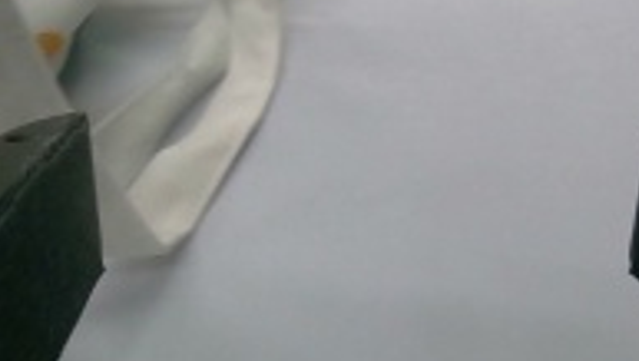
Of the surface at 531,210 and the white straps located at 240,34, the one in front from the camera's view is the surface at 531,210.
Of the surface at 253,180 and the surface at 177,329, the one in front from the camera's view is the surface at 177,329.
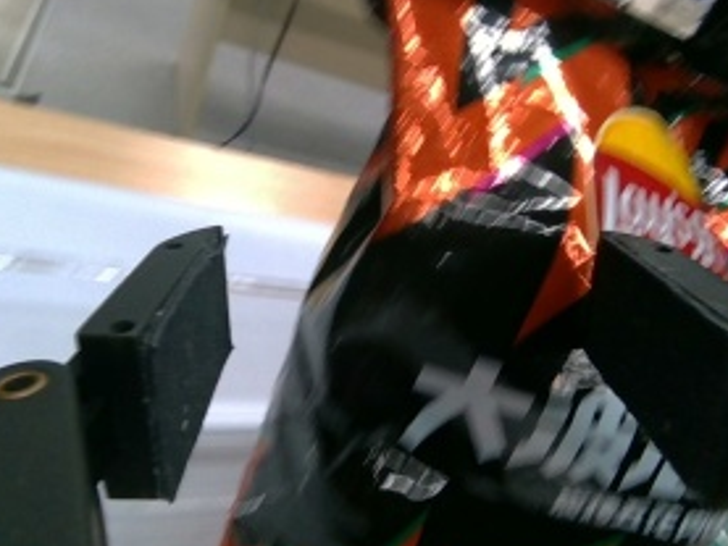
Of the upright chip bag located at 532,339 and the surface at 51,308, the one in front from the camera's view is the upright chip bag located at 532,339.
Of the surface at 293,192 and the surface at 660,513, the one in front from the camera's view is the surface at 660,513.
